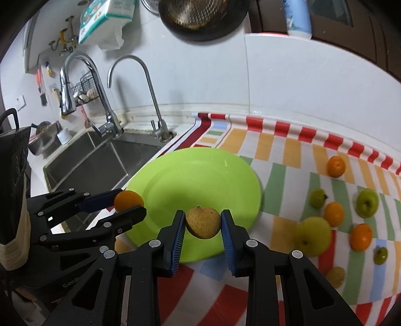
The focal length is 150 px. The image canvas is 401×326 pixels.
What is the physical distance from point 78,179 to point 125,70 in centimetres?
44.4

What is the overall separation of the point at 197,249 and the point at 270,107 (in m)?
0.342

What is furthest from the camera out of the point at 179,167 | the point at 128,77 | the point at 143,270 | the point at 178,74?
the point at 128,77

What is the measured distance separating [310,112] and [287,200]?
0.762ft

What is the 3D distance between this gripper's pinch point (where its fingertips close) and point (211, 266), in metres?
0.081

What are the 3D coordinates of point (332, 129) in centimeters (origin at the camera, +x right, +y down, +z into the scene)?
(31.2, -10.2, 26.3)

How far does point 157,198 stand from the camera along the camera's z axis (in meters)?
0.246

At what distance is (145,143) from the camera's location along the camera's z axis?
0.449 metres

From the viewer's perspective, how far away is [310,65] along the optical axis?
0.670ft

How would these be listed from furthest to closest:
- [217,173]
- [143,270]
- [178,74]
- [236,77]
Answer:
[178,74] → [236,77] → [217,173] → [143,270]

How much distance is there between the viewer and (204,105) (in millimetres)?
410

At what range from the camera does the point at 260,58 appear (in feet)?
0.837

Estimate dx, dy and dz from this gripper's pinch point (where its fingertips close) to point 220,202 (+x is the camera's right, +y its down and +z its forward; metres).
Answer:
(0.025, 0.008, 0.092)

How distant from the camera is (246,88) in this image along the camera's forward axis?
1.063 feet

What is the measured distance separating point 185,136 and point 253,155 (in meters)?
0.188

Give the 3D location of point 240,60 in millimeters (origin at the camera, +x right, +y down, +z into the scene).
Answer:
(86, -257, 280)

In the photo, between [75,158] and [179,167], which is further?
[75,158]

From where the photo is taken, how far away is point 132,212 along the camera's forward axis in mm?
136

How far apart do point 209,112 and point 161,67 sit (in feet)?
0.683

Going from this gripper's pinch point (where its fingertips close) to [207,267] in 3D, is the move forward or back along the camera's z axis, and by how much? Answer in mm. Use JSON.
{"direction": "forward", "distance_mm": 30}

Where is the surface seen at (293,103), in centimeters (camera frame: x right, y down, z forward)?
(21.1, -16.0, 28.9)

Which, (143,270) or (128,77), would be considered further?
(128,77)

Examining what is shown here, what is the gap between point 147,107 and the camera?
510 millimetres

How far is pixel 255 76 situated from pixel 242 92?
0.186 ft

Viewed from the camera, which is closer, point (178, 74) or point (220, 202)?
point (220, 202)

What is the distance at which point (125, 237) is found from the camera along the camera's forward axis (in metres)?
0.201

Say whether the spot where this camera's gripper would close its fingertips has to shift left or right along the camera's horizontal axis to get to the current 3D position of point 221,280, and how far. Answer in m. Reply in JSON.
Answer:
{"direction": "right", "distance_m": 0.020}
